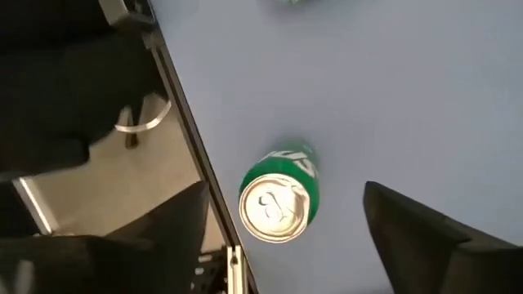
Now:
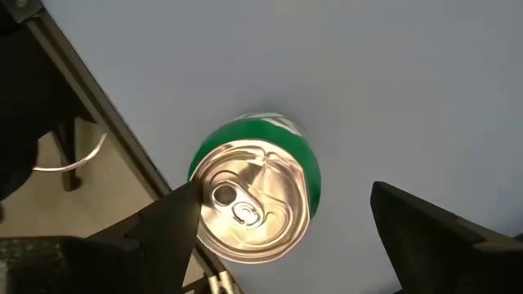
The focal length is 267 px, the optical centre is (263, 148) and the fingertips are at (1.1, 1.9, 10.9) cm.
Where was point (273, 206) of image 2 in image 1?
[288, 213]
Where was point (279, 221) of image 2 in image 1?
[288, 223]
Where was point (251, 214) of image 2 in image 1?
[275, 214]
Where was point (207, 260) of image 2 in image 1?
[229, 234]
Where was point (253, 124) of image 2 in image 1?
[287, 164]
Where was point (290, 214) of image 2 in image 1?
[295, 220]
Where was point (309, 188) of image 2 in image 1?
[310, 208]
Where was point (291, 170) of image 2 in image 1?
[303, 198]
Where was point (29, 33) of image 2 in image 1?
[151, 55]
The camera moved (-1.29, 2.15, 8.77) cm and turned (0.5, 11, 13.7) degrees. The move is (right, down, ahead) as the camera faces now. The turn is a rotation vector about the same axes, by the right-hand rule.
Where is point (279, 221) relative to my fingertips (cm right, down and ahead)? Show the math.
In image 1: (288, 223)
Lens distortion: small
Corrected for the turn = (288, 223) rotated by (-0.5, -11, -13.7) degrees = (254, 223)
Disparity in x = 254 − 279 = -25 px
Pixels from centre = 254 − 263 = -9 px
Depth = (focal length × move right − pixels from centre × move ahead) ÷ disparity = (267 × (-1.29) − (-9) × 8.77) ÷ (-25) = (-344.43 − (-78.93)) ÷ (-25) = -265.5 ÷ (-25) = 10.6 cm
Right of the camera = (x − centre x) × depth ÷ focal length = (279 − 263) × 10.6 ÷ 267 = 0.6 cm
Down from the camera = (y − centre y) × depth ÷ focal length = (221 − 148) × 10.6 ÷ 267 = 2.9 cm
From the fingertips = (right, down, depth) − fingertips = (0.6, 2.9, 10.6) − (1.1, 1.9, 10.9) = (-0.5, 1.0, -0.3) cm
Between the fingers? yes
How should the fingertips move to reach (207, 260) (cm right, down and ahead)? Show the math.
In image 1: (229, 234)
Lens distortion: small
Corrected for the turn = (229, 234) rotated by (-0.5, -11, -13.7) degrees = (198, 252)
Disparity in x = 198 − 207 = -9 px, too small to triangulate
Depth by eye ≈ 23.3 cm
Right of the camera = (x − centre x) × depth ÷ focal length = (207 − 263) × 23.3 ÷ 267 = -4.9 cm
Down from the camera = (y − centre y) × depth ÷ focal length = (260 − 148) × 23.3 ÷ 267 = 9.8 cm
From the fingertips = (right, down, depth) − fingertips = (-4.9, 9.8, 23.3) − (1.1, 1.9, 10.9) = (-6.0, 7.9, 12.4) cm
Between the fingers? no
